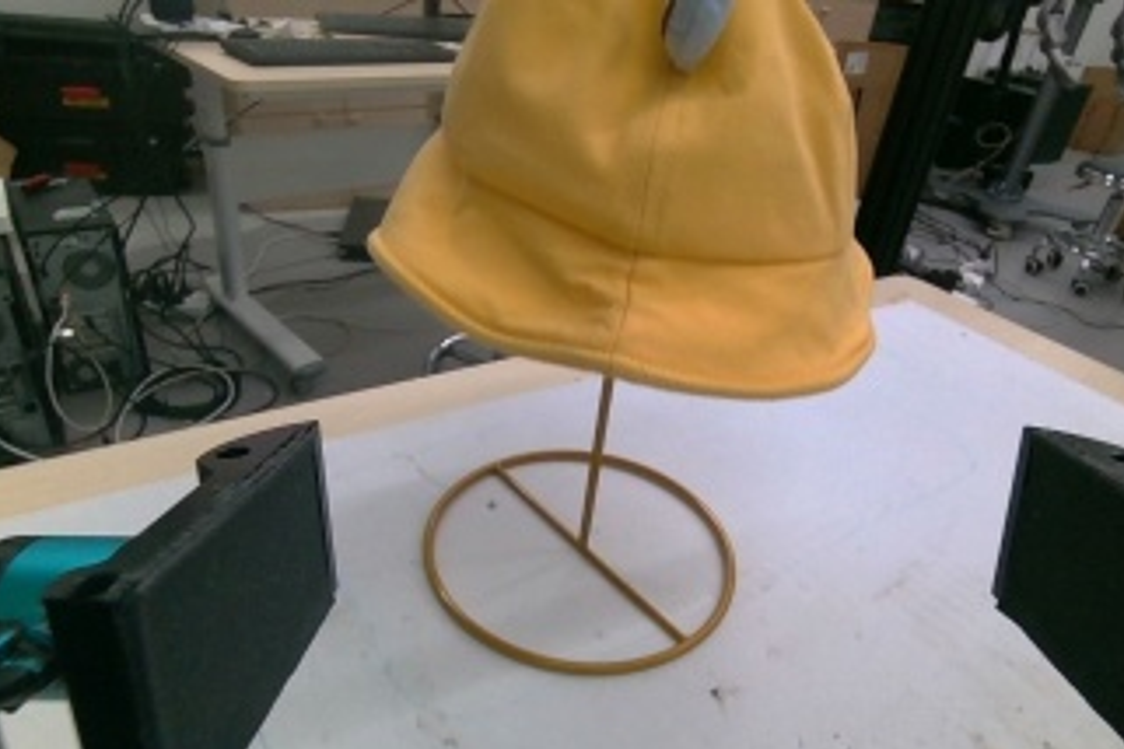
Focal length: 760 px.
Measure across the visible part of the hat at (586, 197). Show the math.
True span ≈ 14.6 cm
Edge pixels: (397, 197), (852, 197)
Apparent span = 852 - 397 = 455 px
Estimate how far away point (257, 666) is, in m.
0.073
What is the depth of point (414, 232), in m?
0.236
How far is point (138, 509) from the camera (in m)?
0.379
